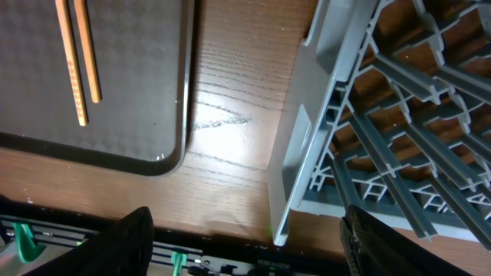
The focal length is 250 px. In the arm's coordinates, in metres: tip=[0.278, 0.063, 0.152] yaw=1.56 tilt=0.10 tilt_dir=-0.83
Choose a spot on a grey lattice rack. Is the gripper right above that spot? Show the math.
Grey lattice rack: pixel (428, 195)
Where the gripper would land: (256, 91)
Error right in the image ≈ 0.185 m
Error up in the image ≈ -0.104 m
Image right, in the arm's axes = (cos(yaw), sin(yaw)) = (cos(1.56), sin(1.56)) = (0.011, 1.000)
Image up, in the arm's axes = (-sin(yaw), cos(yaw)) = (-1.000, 0.011)
Move = error right × image right + error up × image up = 0.185 × (0.011, 1.000) + (-0.104) × (-1.000, 0.011) = (0.106, 0.184) m
Goal = tip + move = (0.278, 0.063) + (0.106, 0.184) = (0.384, 0.247) m
Length of the move = √(0.106² + 0.184²) = 0.212 m
Lined up (within 0.02 m)? 0.212 ≥ 0.02, so no
